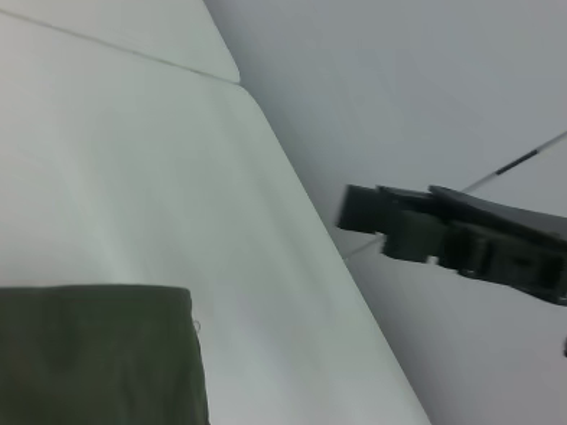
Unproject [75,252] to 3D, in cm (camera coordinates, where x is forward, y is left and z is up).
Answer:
(45.6, 10.9, -2.1)

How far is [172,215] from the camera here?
1.887 ft

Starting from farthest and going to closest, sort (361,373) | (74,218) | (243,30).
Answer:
(243,30)
(361,373)
(74,218)

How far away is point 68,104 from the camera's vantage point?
53.2 cm

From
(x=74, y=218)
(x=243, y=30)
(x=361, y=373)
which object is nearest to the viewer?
(x=74, y=218)

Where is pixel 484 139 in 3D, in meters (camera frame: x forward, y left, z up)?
(0.798, -0.178, 0.066)

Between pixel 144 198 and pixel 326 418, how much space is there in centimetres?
20.6

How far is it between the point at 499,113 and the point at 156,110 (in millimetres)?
322

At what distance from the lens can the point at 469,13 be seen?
2.604 feet

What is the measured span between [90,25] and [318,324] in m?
0.288

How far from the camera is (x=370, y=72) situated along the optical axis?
2.715 ft

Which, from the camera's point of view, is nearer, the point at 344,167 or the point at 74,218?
the point at 74,218

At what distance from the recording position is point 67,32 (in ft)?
1.904

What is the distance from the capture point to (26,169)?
0.456 metres

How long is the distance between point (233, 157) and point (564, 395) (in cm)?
36.0

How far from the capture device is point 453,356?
82.1 centimetres

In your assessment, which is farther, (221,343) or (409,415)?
(409,415)

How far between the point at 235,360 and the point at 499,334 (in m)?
0.343

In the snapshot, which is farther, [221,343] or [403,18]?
[403,18]

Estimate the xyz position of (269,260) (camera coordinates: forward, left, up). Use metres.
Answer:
(0.678, 0.011, -0.037)

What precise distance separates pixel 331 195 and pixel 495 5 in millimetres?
224

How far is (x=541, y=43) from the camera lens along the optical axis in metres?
0.776

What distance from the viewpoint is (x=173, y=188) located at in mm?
599
